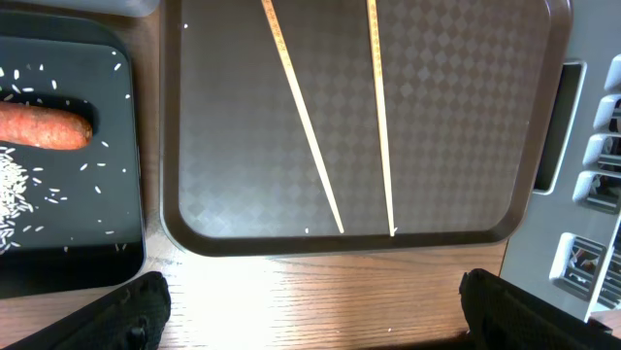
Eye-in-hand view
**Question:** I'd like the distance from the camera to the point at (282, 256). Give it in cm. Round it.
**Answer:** 31 centimeters.

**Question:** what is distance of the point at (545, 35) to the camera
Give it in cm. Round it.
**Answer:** 35 centimeters.

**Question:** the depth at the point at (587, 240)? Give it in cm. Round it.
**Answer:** 33 centimeters.

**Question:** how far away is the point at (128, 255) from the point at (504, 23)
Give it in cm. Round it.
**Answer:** 43 centimeters.

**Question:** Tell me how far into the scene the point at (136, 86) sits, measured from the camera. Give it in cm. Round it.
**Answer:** 25 centimeters.

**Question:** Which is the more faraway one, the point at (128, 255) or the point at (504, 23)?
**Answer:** The point at (504, 23).

